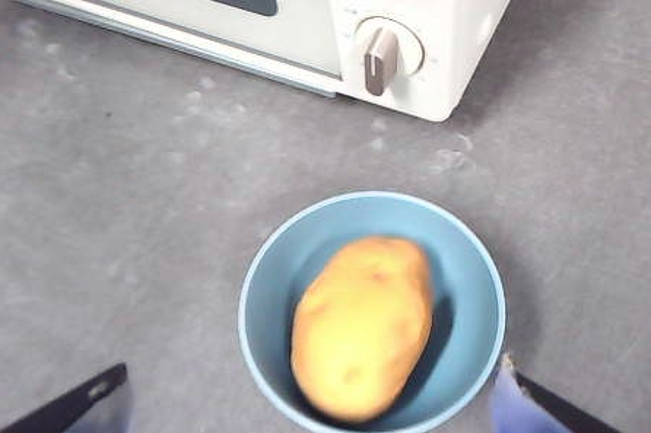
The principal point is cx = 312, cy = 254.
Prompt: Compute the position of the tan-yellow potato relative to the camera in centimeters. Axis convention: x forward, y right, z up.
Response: 29.4, 2.2, -3.3

